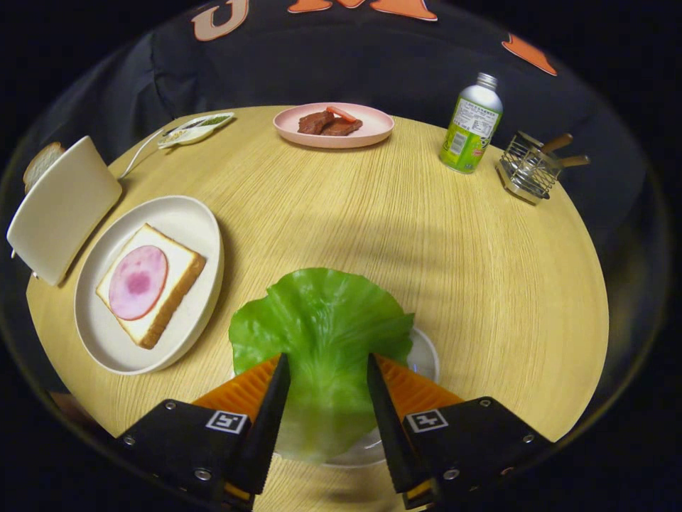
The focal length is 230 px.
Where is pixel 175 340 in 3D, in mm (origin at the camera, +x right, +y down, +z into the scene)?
(-133, 77, 142)

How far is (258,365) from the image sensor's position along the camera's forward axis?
11.8cm

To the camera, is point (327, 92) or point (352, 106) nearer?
point (352, 106)

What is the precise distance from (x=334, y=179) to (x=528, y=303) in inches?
10.51

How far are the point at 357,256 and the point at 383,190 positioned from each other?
0.103 m

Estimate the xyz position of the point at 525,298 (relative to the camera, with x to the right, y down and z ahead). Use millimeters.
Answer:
(190, 46, 180)

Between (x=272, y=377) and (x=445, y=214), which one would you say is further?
(x=445, y=214)

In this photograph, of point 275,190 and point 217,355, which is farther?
point 275,190

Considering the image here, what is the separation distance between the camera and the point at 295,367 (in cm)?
13.0

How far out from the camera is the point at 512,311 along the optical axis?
0.172 metres

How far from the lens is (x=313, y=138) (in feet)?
0.873

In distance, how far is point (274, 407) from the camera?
0.274 feet

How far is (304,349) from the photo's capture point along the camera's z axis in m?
0.134

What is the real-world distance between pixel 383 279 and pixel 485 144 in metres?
0.245

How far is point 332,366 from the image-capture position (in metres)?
0.128

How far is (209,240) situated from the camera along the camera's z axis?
0.624 ft

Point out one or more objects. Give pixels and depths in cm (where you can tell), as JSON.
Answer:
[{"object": "plate", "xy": [103, 341]}, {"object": "clear tray", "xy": [426, 355]}, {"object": "toaster", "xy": [62, 208]}, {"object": "leafy greens", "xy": [320, 323], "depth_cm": 14.2}]

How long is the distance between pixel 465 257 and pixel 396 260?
73 mm
